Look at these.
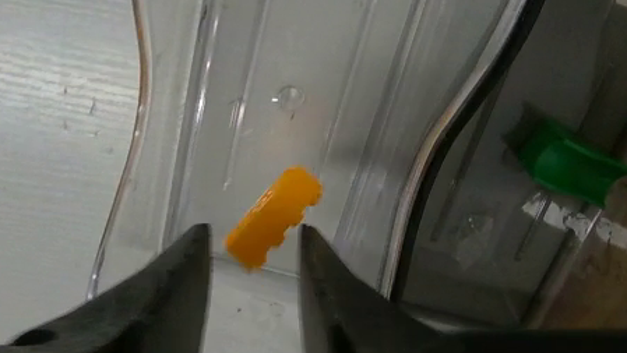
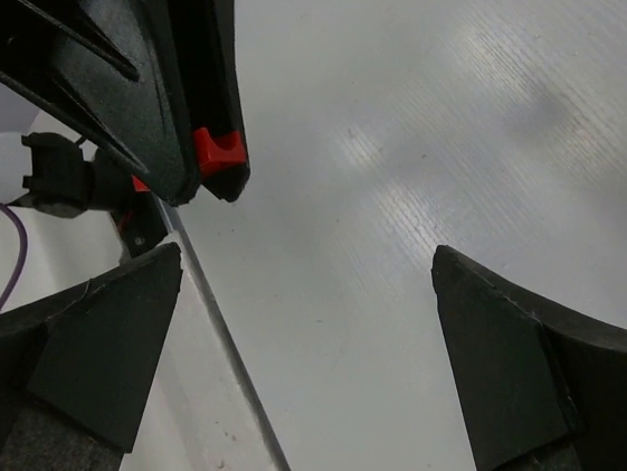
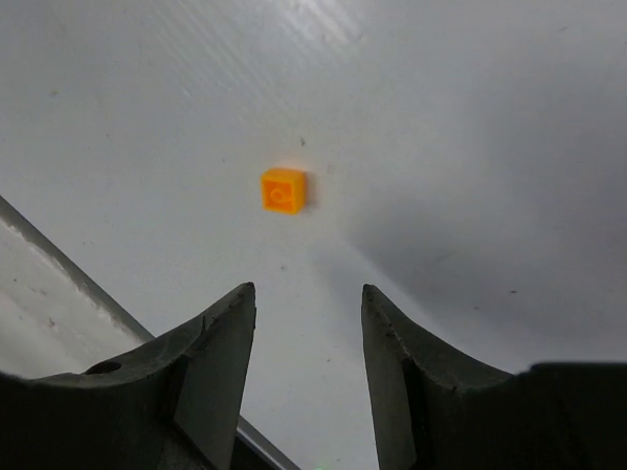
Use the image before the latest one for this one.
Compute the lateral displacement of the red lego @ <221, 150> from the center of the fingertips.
left: 0.9 in
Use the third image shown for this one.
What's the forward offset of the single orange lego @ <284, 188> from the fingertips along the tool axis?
around 1.9 in
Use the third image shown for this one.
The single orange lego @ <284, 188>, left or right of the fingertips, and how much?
left: 0.4 in
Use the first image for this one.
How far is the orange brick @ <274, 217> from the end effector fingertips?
around 0.5 in
